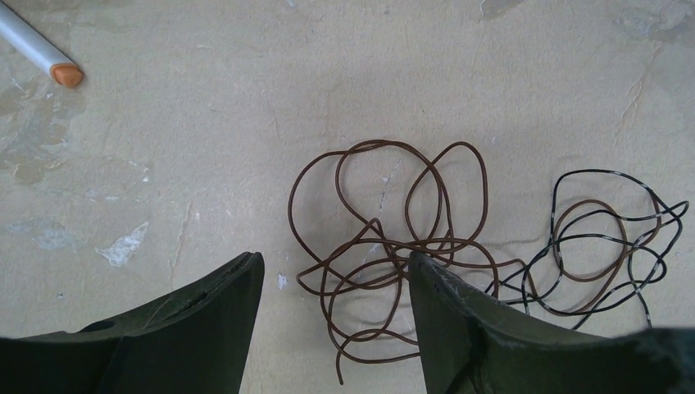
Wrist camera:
**Question:** Which way is the marker at (x=22, y=37) from the gripper, left or right?
**Answer:** left

**Question:** So how far away from us is the marker at (x=22, y=37) in this picture? Answer in cm. Number only.
**Answer:** 17.3

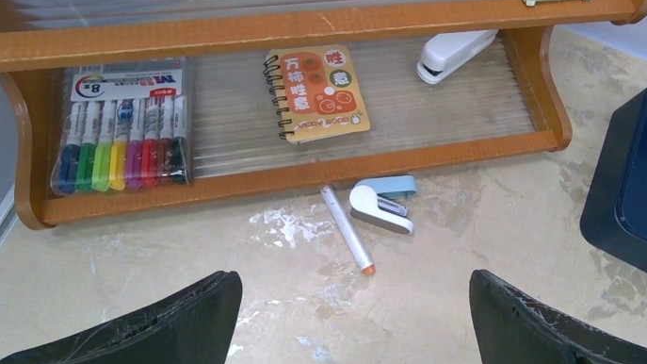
**Question:** Which way is the wooden rack at (x=28, y=56) from the gripper, left or right?
**Answer:** left

**Question:** So how far away from us is the pen at (x=328, y=192) in this picture? Answer in cm. Number only.
**Answer:** 38.4

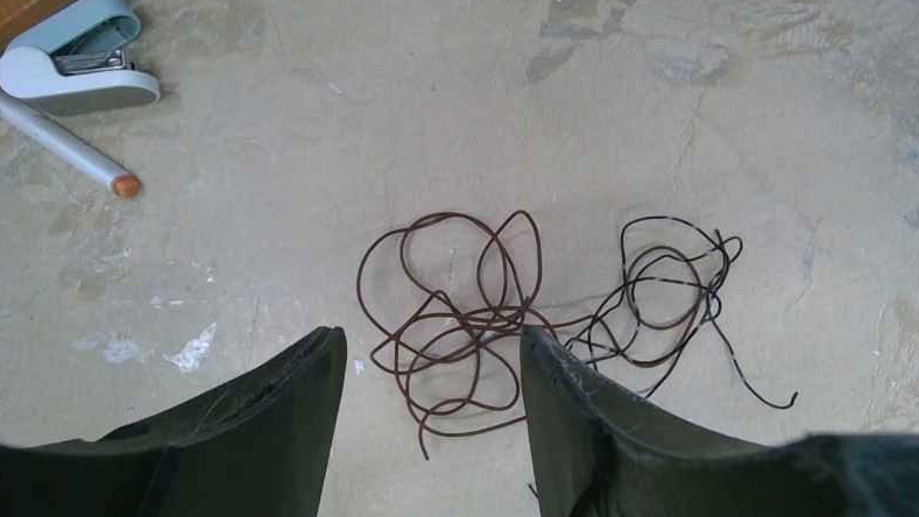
**Question:** Which way is the marker at (x=29, y=119) from the gripper, left or right?
**Answer:** left

**Question:** So how far away from us is the marker at (x=29, y=119) in this picture? Answer in cm. Number only.
**Answer:** 25.2

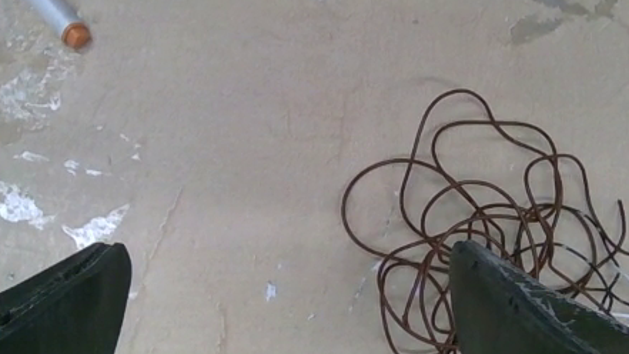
**Question:** Which way is the marker at (x=59, y=14) from the gripper, left or right?
**Answer:** left

**Question:** So how far away from us is the marker at (x=59, y=14) in this picture? Answer in cm. Number only.
**Answer:** 28.7

